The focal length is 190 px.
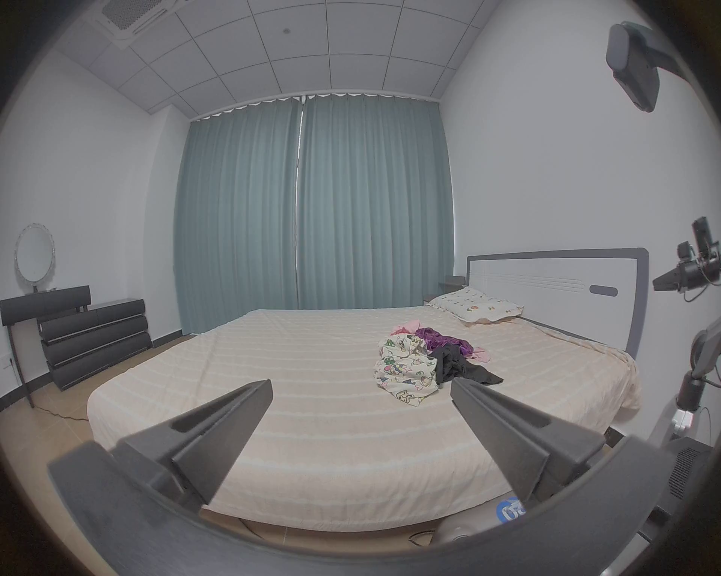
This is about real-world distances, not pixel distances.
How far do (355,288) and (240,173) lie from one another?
183.3 cm

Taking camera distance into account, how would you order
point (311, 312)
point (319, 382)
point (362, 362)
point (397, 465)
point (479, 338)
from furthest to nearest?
point (311, 312)
point (479, 338)
point (362, 362)
point (319, 382)
point (397, 465)

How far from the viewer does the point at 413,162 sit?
1881 millimetres

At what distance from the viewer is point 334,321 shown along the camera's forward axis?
51.11 inches

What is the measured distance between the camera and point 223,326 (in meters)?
1.133

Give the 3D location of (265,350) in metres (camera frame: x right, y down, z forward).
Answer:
(-0.418, 0.279, 0.798)

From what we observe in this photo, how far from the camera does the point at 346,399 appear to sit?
491 mm

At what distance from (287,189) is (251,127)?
1.022 meters

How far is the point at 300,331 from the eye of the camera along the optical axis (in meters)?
1.081

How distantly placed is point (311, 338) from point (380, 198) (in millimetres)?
1591

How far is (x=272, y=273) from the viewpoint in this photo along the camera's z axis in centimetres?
193.6

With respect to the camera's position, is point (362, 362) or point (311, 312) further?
point (311, 312)

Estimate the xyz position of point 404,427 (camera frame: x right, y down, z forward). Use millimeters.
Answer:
(104, 321, 381)

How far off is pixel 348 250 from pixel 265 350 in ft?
4.487

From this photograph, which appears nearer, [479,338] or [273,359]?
[273,359]

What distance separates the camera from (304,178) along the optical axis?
183.7 centimetres

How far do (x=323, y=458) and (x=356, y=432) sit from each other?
0.327ft

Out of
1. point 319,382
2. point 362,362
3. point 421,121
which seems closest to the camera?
point 319,382

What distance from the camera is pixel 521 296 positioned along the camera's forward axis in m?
1.059

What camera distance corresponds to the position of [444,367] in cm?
54.6

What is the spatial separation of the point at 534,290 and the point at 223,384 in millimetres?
1598

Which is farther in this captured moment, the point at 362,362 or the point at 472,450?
the point at 362,362

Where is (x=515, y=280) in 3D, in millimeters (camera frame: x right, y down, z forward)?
(1067, -47, 1110)
